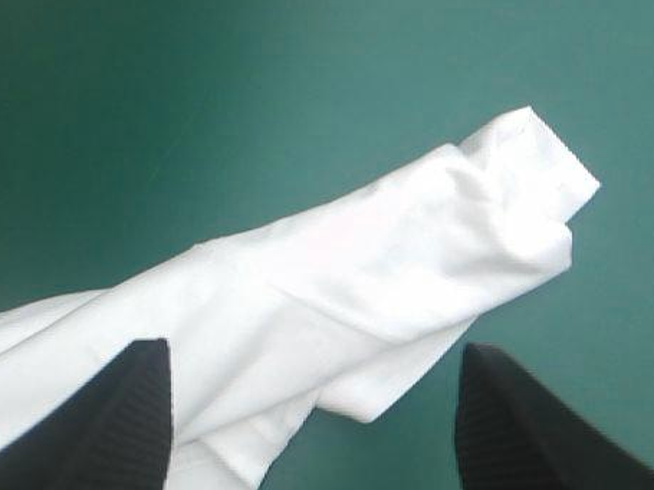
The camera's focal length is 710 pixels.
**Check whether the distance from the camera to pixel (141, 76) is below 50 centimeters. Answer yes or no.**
yes

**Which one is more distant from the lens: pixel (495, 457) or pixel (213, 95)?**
pixel (213, 95)

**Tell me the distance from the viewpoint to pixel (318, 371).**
31.1 centimeters

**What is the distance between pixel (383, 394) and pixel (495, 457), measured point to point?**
20.9 centimeters

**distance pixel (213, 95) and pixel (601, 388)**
21.1 centimeters

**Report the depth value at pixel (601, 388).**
30.5 centimeters

